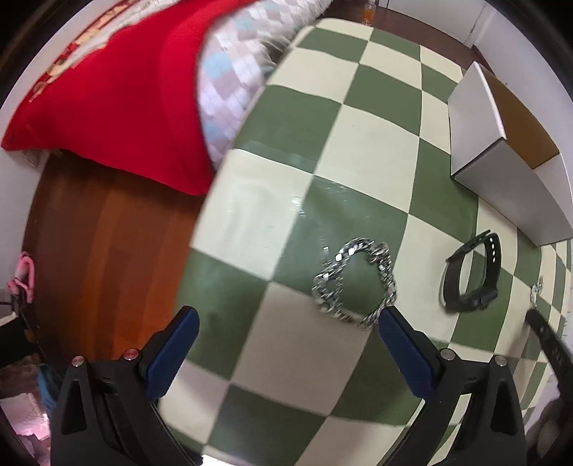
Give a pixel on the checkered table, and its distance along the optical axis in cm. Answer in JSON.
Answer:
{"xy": [357, 136], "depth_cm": 15.2}

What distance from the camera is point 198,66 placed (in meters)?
0.163

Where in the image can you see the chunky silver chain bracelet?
[353,280]

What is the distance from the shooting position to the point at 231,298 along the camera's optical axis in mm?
136

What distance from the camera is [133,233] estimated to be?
59.8 cm

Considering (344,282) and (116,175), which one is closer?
(344,282)

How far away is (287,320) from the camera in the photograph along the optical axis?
133mm

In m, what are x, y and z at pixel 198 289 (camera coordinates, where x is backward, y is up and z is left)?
(-0.137, -0.031, 0.060)

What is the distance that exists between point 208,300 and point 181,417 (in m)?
0.112

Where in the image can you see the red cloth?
(119, 89)

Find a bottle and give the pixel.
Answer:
[370, 11]

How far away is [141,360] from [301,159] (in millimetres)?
152

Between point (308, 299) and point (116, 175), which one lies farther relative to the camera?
point (116, 175)

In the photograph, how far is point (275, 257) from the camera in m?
0.139

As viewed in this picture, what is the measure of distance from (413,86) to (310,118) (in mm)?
137

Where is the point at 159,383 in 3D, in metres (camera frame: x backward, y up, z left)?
(-0.061, -0.054, 0.049)

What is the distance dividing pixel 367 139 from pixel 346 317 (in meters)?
0.133

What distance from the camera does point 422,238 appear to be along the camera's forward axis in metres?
0.138

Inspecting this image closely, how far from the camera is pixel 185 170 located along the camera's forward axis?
311 mm

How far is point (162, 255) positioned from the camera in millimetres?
588

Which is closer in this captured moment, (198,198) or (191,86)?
(191,86)
